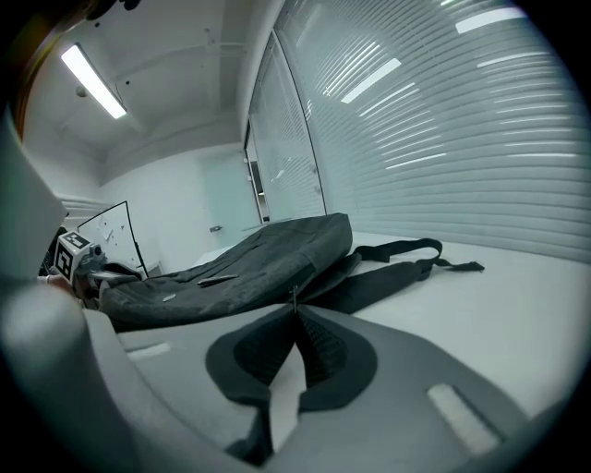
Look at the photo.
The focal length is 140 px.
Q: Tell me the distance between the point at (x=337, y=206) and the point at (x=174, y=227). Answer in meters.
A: 2.79
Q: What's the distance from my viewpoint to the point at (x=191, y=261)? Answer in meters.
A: 2.19
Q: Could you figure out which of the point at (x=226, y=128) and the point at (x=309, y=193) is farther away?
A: point at (x=226, y=128)
